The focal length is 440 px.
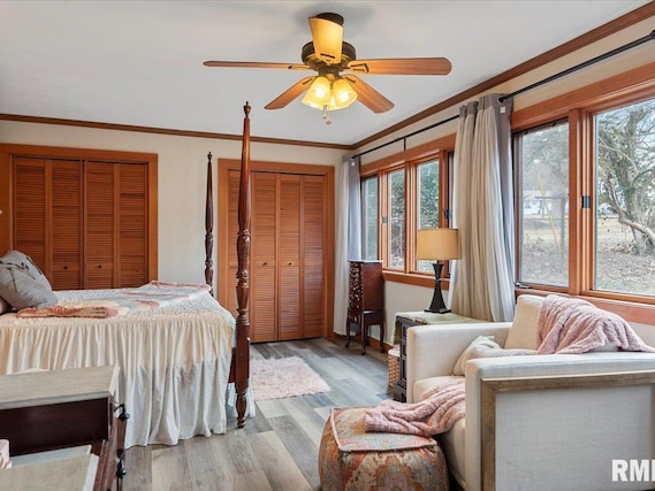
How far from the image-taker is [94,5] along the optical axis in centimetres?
234

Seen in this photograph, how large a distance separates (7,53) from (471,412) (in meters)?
3.54

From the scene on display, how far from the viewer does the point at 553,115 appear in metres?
2.82

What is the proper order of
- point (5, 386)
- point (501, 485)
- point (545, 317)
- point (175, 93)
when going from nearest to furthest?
point (5, 386)
point (501, 485)
point (545, 317)
point (175, 93)

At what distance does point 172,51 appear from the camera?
2.88 m

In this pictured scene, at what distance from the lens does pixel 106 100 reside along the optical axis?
155 inches

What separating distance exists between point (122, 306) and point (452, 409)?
88.6 inches

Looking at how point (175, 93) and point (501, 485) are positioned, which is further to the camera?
point (175, 93)

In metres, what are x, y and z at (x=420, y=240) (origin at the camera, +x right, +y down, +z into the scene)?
(0.73, -0.04, 3.44)

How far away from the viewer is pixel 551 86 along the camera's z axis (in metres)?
2.83

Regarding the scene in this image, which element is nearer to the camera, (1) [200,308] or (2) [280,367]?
(1) [200,308]

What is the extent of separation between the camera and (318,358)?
473 cm

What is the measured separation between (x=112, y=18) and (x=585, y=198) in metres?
2.97

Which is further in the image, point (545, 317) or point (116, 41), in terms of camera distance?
point (116, 41)

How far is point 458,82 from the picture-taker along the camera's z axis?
3.37m

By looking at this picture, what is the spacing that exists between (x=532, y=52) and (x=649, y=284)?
63.0 inches

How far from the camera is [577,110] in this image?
2.68m

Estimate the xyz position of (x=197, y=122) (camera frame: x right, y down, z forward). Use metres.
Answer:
(-1.37, -1.29, 4.65)

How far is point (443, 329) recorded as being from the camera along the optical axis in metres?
2.59

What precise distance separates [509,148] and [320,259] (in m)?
3.06

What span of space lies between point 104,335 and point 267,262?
2.79 metres

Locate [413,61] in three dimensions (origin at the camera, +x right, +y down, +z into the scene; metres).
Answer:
(0.44, -0.93, 2.21)

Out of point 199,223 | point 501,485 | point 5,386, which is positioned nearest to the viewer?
point 5,386
